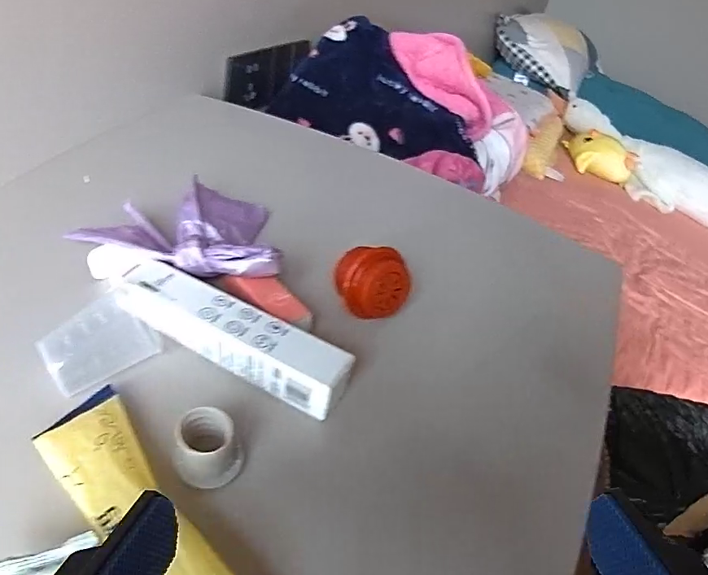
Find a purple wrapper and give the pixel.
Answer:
(204, 233)

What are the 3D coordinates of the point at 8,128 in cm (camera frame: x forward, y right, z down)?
(33.7, -29.0, -14.6)

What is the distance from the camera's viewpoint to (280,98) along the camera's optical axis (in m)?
0.646

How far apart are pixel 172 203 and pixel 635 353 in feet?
2.588

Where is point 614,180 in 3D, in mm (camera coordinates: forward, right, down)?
(1336, 763, -346)

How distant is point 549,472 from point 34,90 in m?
0.477

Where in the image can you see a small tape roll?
(210, 448)

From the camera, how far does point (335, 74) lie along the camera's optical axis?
0.609 metres

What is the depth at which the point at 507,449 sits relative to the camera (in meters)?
0.248

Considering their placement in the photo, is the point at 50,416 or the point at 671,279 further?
the point at 671,279

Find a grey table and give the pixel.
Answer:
[424, 355]

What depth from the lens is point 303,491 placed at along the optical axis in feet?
0.694

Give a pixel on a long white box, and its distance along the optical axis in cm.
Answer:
(237, 338), 23.9 cm

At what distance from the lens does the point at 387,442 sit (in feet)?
0.787

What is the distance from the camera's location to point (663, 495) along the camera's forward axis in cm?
48.1

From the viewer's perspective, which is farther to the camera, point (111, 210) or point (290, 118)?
point (290, 118)

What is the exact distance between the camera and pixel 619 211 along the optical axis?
1.215 meters

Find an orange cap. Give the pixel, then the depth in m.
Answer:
(373, 281), 0.279 m

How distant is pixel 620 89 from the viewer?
167.2 centimetres

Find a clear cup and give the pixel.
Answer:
(98, 346)

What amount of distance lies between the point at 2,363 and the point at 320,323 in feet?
0.625

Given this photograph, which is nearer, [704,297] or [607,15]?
[704,297]

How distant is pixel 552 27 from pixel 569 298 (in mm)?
1777
